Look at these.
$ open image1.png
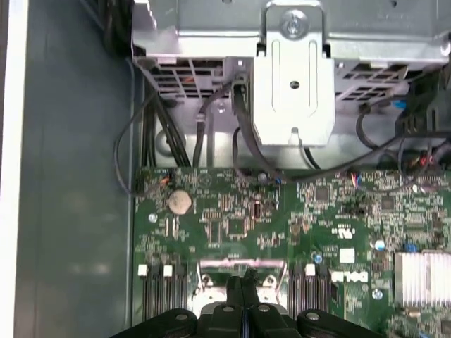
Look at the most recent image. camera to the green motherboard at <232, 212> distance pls Approximately 10 inches.
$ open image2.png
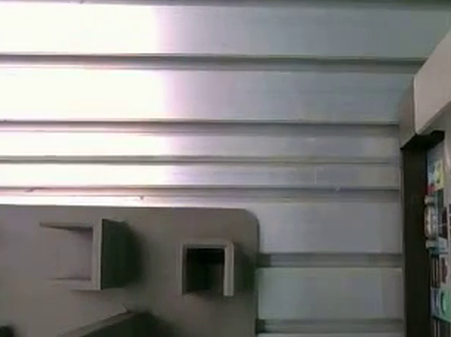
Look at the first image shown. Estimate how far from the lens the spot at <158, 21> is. Approximately 6 inches.
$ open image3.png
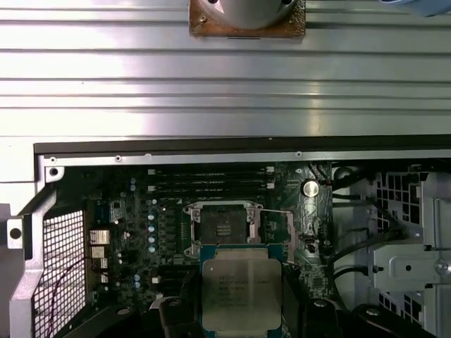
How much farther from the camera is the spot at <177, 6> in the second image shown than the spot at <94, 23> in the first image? 8 inches.
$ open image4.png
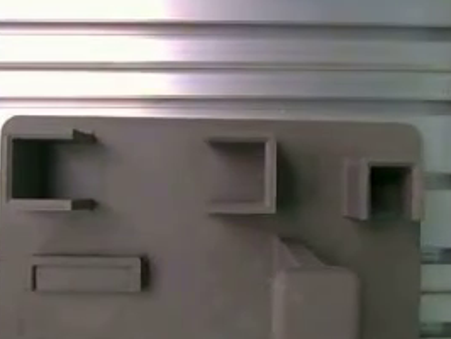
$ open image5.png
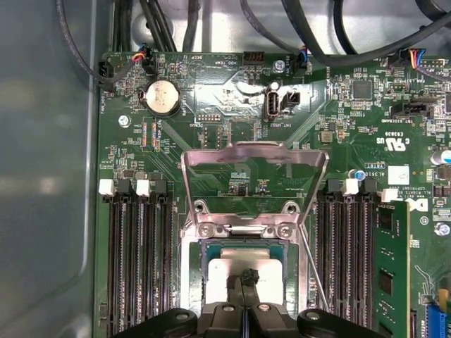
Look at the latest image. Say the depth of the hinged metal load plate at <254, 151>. Approximately 7 inches.
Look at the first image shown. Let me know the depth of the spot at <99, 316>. Approximately 7 inches.
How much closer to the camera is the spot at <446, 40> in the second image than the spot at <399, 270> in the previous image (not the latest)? 4 inches.
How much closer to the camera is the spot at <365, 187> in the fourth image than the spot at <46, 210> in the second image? 2 inches.
